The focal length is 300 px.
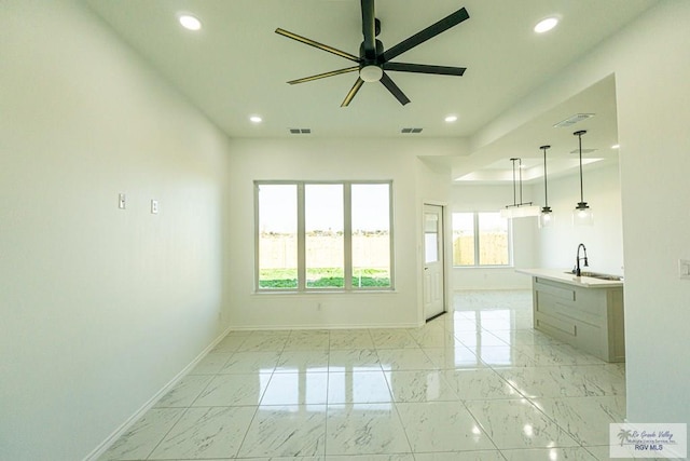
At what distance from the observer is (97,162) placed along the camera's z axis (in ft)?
6.79

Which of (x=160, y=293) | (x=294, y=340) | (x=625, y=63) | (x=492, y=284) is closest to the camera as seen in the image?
(x=625, y=63)

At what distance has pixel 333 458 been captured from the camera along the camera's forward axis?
1996 mm

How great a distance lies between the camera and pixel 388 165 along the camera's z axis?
4781 millimetres

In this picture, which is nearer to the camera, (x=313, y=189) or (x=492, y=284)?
(x=313, y=189)

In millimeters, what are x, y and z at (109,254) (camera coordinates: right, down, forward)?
(-1715, 173, 2168)

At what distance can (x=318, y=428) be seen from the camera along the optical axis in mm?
2314

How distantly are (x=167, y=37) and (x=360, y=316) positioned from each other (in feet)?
13.4

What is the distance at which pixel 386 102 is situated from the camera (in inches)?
136

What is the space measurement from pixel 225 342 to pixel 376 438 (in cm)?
272

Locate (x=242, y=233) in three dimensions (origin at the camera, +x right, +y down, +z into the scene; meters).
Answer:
(-1.62, 0.05, 4.68)

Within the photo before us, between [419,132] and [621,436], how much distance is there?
12.8 ft

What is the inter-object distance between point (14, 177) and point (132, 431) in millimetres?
1973

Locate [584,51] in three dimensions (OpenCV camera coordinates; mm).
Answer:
(2014, -1503, 2500)

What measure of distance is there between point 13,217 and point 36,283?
1.22 feet

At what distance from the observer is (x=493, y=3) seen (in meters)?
2.00

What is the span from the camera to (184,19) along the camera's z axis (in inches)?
83.8

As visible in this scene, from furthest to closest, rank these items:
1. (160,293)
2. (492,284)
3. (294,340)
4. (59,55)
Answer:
(492,284) → (294,340) → (160,293) → (59,55)

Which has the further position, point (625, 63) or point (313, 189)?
point (313, 189)

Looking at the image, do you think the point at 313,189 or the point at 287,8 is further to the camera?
the point at 313,189

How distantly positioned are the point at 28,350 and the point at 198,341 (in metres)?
2.10

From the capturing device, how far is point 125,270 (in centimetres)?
233

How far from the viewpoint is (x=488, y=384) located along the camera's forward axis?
115 inches
